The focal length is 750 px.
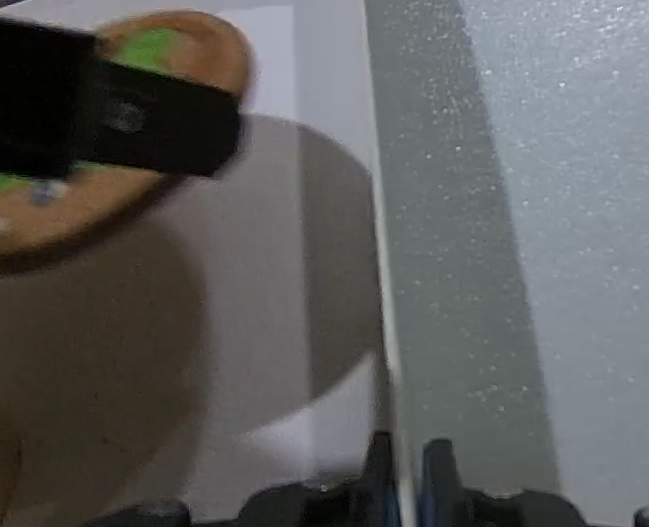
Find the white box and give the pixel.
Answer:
(390,282)

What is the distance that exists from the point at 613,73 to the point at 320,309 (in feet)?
0.39

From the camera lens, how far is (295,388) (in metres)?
0.18

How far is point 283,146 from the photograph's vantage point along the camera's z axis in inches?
8.90

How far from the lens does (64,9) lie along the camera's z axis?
0.971 feet

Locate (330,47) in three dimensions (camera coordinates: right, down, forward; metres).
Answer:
(0.001, -0.072, 0.245)

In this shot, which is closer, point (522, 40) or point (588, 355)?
point (588, 355)

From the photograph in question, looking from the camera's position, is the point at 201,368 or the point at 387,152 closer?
the point at 201,368

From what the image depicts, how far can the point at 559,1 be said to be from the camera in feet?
0.78

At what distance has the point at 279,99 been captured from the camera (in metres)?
0.24

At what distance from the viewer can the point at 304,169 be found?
219 millimetres

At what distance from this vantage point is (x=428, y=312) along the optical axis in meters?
0.19

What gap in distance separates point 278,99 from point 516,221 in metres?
0.09

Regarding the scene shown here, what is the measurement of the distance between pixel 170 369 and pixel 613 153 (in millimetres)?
137

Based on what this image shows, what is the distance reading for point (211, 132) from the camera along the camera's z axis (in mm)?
128

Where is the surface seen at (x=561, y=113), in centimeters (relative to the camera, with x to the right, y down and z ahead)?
(7.0, -4.5, 21.3)

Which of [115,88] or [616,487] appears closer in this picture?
[115,88]

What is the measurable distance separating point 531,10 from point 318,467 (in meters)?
0.17
